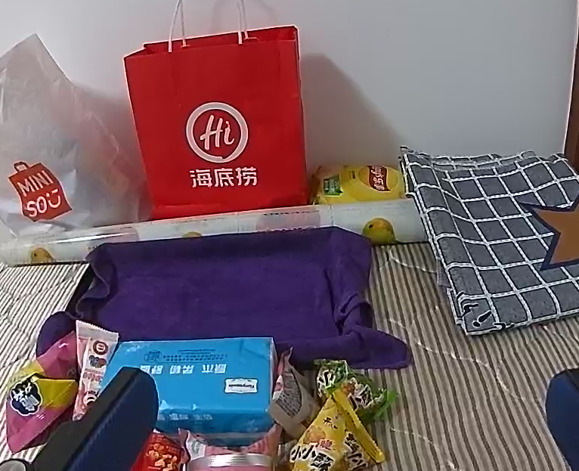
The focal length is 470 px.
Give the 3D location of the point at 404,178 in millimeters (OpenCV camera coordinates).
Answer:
(159, -80, 629)

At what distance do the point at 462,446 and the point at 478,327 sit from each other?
135 millimetres

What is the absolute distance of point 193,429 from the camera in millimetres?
358

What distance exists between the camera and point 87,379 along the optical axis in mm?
384

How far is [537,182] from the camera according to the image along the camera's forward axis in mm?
602

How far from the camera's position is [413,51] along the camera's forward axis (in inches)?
25.64

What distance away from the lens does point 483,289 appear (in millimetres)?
471

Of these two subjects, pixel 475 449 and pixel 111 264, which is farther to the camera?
pixel 111 264

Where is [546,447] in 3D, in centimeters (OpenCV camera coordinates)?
(21.8, 18.6, 32.8)

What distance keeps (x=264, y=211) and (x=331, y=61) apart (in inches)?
9.89

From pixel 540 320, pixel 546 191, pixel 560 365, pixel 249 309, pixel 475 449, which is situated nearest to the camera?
pixel 475 449

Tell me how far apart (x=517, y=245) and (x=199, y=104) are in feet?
1.455

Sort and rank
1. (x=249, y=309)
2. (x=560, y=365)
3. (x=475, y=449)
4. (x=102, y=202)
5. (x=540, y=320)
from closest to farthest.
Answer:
(x=475, y=449) → (x=560, y=365) → (x=540, y=320) → (x=249, y=309) → (x=102, y=202)

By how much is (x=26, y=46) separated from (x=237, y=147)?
0.333 meters

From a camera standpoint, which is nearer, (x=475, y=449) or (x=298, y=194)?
(x=475, y=449)

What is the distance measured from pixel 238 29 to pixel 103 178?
0.293m

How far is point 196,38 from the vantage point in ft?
2.005

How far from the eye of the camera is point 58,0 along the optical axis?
2.012ft

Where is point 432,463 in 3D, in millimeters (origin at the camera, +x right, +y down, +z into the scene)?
(114, 190, 338)

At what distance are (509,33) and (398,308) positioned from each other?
1.544 ft

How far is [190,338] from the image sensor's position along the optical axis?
494 mm

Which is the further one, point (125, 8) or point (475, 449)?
point (125, 8)

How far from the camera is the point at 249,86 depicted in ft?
1.847
